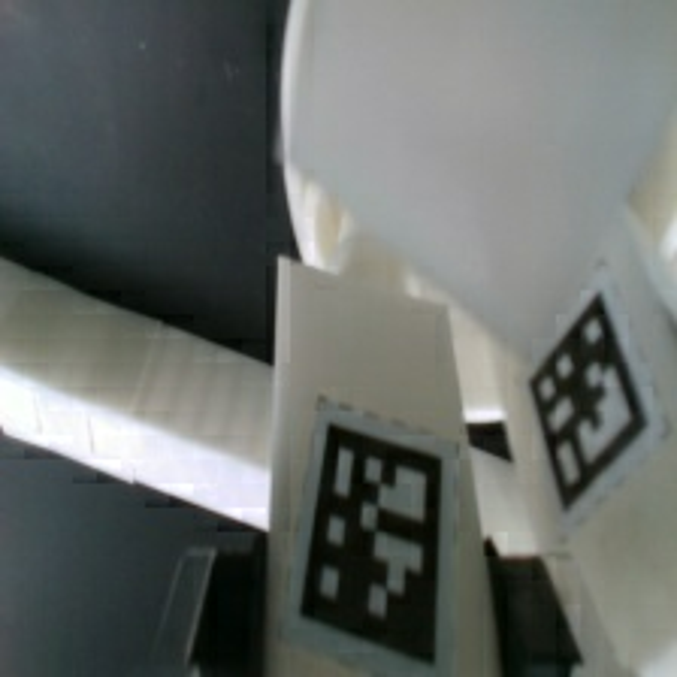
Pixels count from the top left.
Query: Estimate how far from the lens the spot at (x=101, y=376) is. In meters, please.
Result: 0.177 m
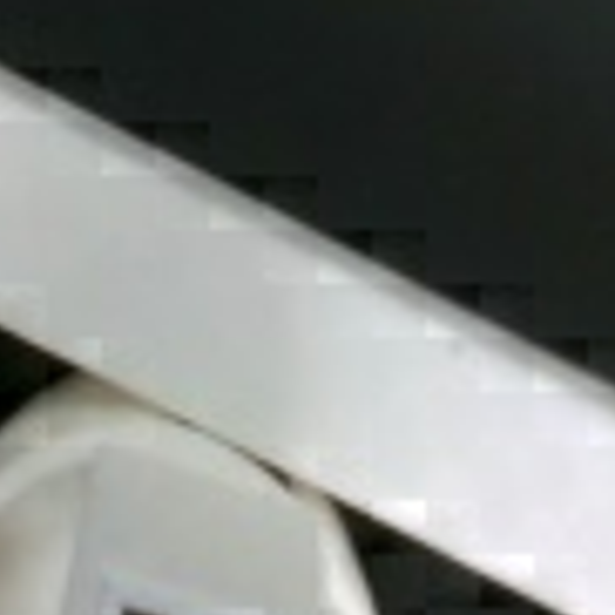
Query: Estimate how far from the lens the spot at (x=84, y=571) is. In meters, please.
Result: 0.140 m
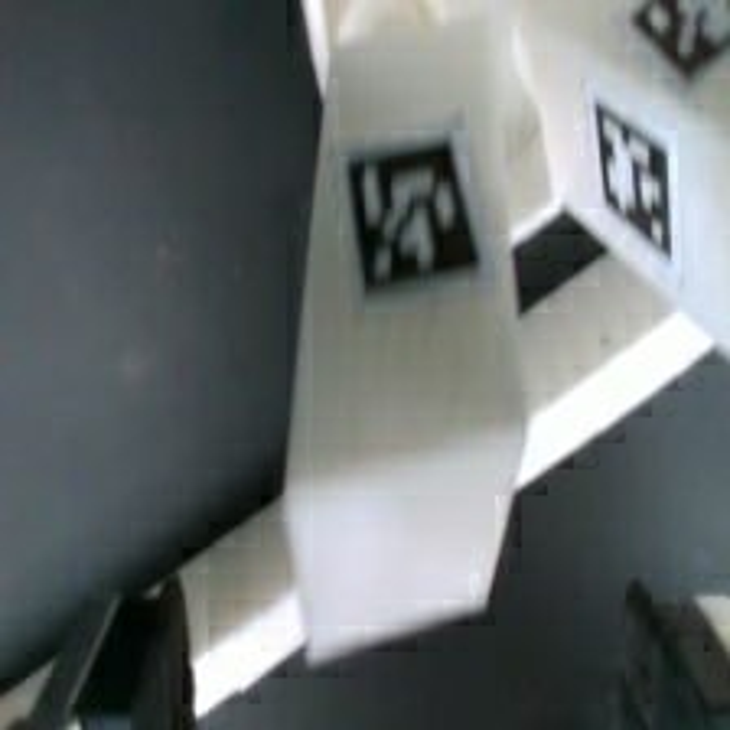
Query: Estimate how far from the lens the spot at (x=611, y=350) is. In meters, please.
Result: 0.187 m
